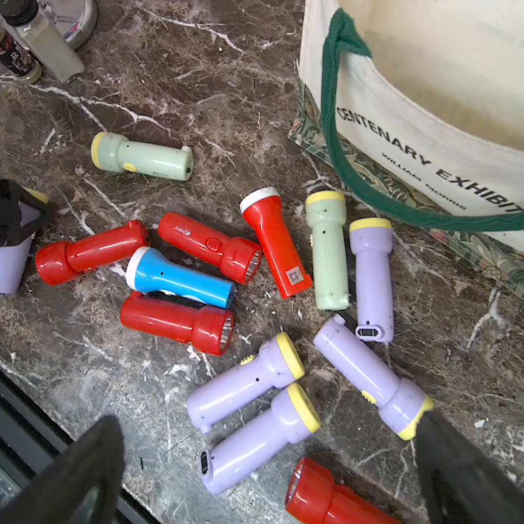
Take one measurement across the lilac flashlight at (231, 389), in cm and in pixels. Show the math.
True size ≈ 12.1 cm
Edge pixels: (189, 414), (296, 352)
Apparent size = √((296 − 189)² + (414 − 352)²) = 124 px
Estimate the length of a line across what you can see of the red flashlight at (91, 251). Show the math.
True size ≈ 12.7 cm
Edge pixels: (37, 270), (148, 233)
Apparent size = √((148 − 37)² + (270 − 233)²) = 117 px
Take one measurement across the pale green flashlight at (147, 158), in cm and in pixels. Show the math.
True size ≈ 12.6 cm
Edge pixels: (91, 149), (193, 166)
Apparent size = √((193 − 91)² + (166 − 149)²) = 103 px
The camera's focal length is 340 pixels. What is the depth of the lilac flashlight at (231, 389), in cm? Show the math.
Distance from the camera = focal length × true size / apparent size = 340 × 12.1 / 124 = 33.2 cm
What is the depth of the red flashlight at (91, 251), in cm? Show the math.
Distance from the camera = focal length × true size / apparent size = 340 × 12.7 / 117 = 36.9 cm
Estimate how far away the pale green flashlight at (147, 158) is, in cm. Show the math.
Distance from the camera = focal length × true size / apparent size = 340 × 12.6 / 103 = 41.6 cm
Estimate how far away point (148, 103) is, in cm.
47.9
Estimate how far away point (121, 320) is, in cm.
37.1
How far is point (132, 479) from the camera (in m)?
0.35
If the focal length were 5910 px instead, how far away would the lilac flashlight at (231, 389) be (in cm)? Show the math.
Distance from the camera = focal length × true size / apparent size = 5910 × 12.1 / 124 = 576.7 cm
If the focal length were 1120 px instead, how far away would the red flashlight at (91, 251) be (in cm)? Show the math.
Distance from the camera = focal length × true size / apparent size = 1120 × 12.7 / 117 = 121.6 cm
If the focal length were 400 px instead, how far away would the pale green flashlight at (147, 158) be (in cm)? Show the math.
Distance from the camera = focal length × true size / apparent size = 400 × 12.6 / 103 = 48.9 cm
